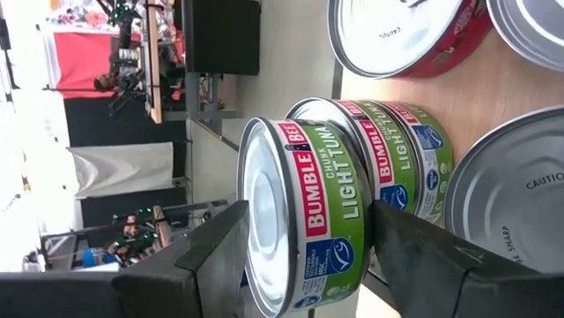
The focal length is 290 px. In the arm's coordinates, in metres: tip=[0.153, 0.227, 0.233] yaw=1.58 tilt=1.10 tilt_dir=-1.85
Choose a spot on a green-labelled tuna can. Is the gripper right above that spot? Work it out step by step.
Green-labelled tuna can: at (303, 224)
Where the gripper would land: (413, 195)
Offset right in the image: about 0.013 m (as if seen from straight overhead; perspective puts the point's pixel left of the landing spot)
Offset up in the image: about 0.000 m
Image right, in the arm's axes = (cos(yaw), sin(yaw)) = (cos(1.58), sin(1.58)) = (-0.009, 1.000)
Image up, in the arm's axes = (-sin(yaw), cos(yaw)) = (-1.000, -0.009)
Move = offset right * image right + offset up * image up = 0.013 * (-0.009, 1.000) + 0.000 * (-1.000, -0.009) = (0.000, 0.013) m
Goal = tip + move = (0.153, 0.227) + (0.000, 0.013) = (0.153, 0.240) m
Distance to move = sqrt(0.000^2 + 0.013^2) = 0.013 m
Lined up (within 0.02 m)? 0.013 < 0.02, so yes
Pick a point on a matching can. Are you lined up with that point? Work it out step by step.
Matching can: at (387, 159)
Where the gripper would land: (413, 195)
Offset right in the image: about 0.003 m
Offset up in the image: about 0.019 m
Image right, in the arm's axes = (cos(yaw), sin(yaw)) = (cos(1.58), sin(1.58)) = (-0.009, 1.000)
Image up, in the arm's axes = (-sin(yaw), cos(yaw)) = (-1.000, -0.009)
Move = offset right * image right + offset up * image up = 0.003 * (-0.009, 1.000) + 0.019 * (-1.000, -0.009) = (-0.019, 0.003) m
Goal = tip + move = (0.153, 0.227) + (-0.019, 0.003) = (0.134, 0.230) m
Distance to move = sqrt((-0.019)^2 + 0.003^2) = 0.019 m
Lined up (within 0.02 m)? 0.019 < 0.02, so yes
